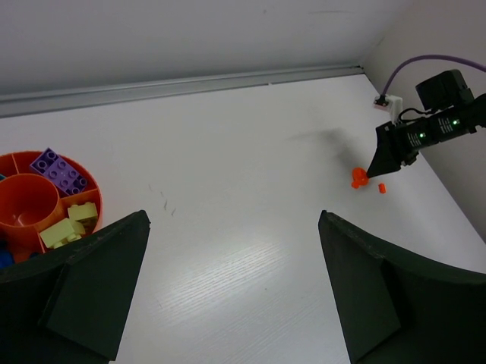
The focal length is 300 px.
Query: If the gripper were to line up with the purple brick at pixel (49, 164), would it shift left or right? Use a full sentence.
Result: To center on the purple brick at pixel (49, 164), the arm must translate left.
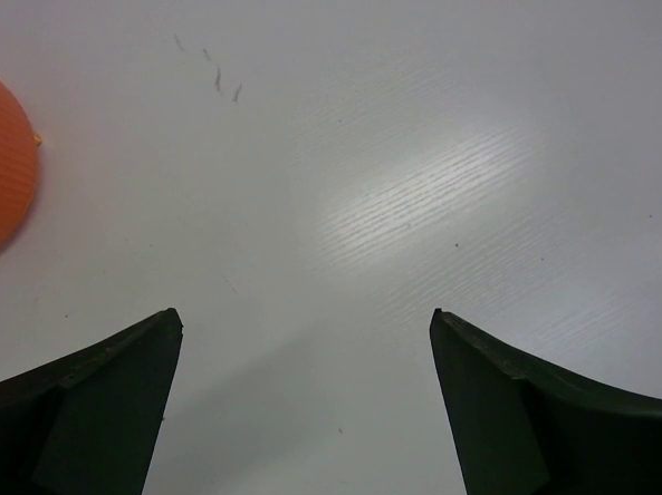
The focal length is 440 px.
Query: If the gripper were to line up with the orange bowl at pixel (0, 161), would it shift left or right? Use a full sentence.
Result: To center on the orange bowl at pixel (0, 161), the arm must translate left.
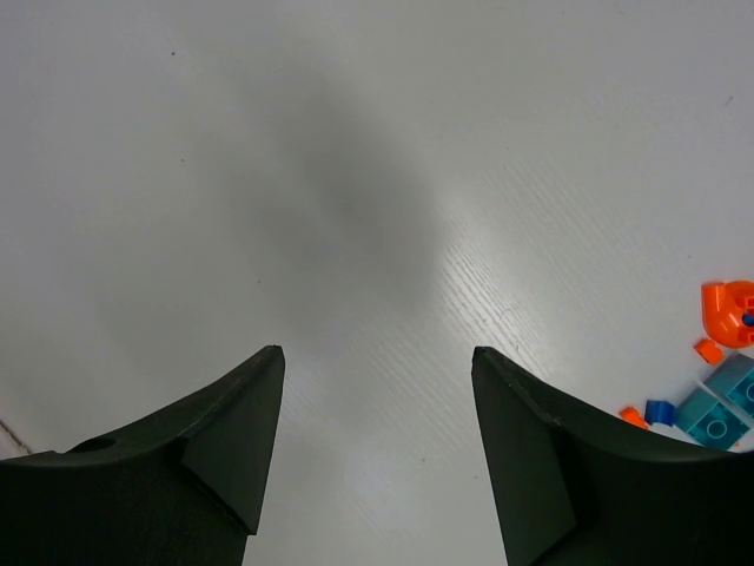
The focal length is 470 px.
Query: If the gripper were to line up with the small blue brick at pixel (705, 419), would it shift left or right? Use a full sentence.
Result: To center on the small blue brick at pixel (705, 419), the arm must translate right.
